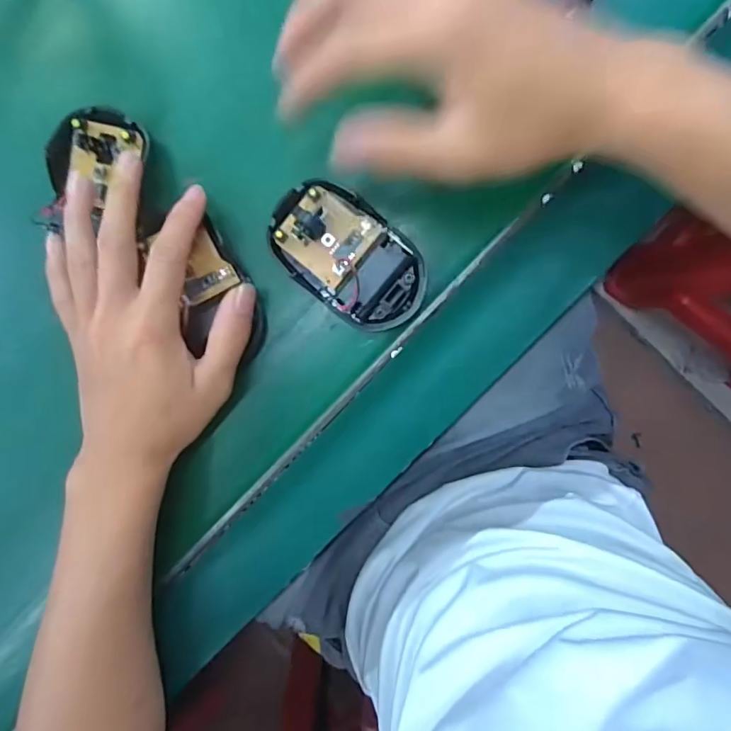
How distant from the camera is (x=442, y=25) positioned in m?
0.19

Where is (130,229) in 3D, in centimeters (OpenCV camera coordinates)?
(-12.8, -7.4, 27.0)

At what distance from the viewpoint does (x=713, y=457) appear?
1.00 m

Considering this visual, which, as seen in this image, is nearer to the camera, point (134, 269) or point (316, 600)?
point (134, 269)

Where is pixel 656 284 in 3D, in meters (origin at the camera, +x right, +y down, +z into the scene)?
(0.567, -0.158, 0.968)

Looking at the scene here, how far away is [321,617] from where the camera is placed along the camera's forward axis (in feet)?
1.60

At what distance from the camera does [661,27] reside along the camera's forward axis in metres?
0.28

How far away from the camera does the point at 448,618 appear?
0.34 metres

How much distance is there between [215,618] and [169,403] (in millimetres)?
147

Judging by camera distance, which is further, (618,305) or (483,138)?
(618,305)

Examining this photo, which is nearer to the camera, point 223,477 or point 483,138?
point 483,138

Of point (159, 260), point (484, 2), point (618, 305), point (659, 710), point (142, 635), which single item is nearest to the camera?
point (484, 2)

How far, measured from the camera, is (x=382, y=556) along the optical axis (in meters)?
0.43

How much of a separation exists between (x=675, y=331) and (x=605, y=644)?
92.8 cm

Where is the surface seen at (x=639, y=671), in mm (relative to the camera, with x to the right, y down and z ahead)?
(126, 140, 228)

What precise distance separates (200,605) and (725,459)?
107.8 cm

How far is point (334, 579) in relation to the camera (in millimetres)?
478

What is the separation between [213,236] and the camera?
29.0cm

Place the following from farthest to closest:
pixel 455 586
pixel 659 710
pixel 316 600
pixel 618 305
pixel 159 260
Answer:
pixel 618 305 → pixel 316 600 → pixel 455 586 → pixel 159 260 → pixel 659 710

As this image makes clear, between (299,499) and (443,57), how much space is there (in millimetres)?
238

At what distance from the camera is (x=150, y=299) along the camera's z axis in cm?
25.8

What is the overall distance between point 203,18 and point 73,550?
0.46 meters

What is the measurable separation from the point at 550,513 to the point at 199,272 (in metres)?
0.31
